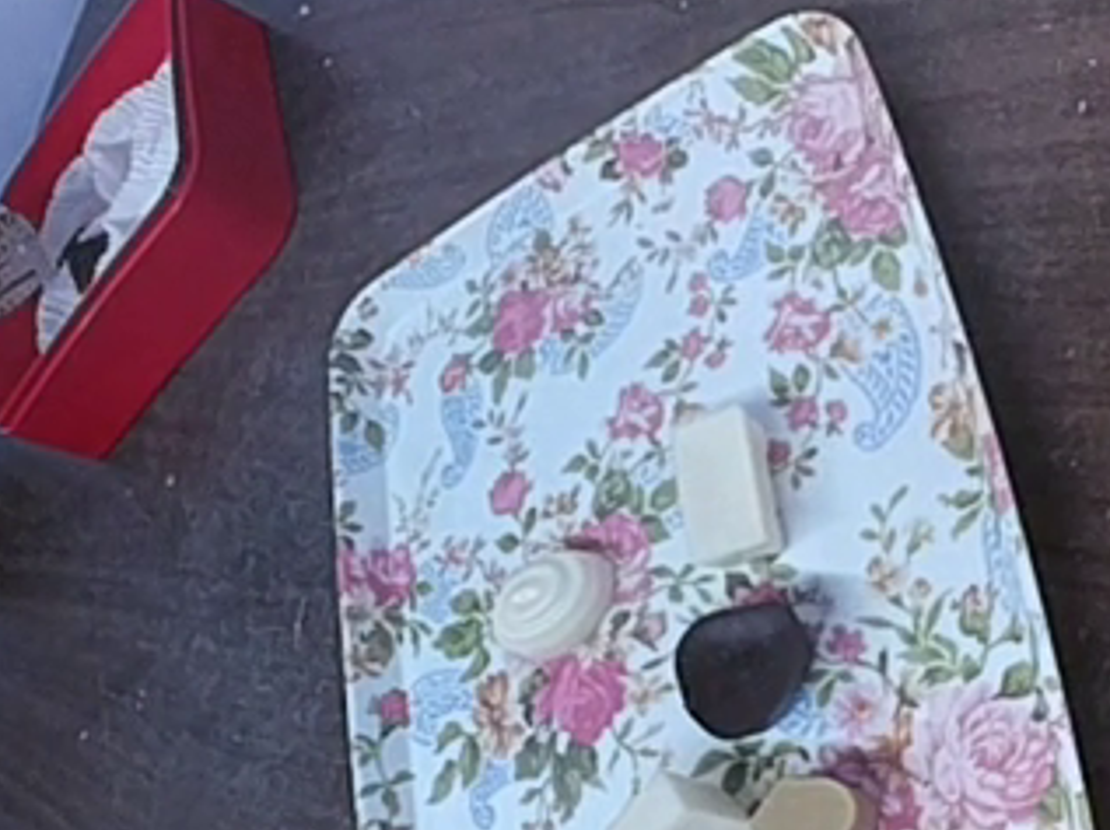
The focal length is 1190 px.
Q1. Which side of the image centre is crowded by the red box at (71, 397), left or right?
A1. left

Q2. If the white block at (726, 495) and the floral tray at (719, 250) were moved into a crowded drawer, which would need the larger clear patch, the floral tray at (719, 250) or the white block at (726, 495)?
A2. the floral tray

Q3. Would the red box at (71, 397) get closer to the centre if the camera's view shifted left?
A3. yes

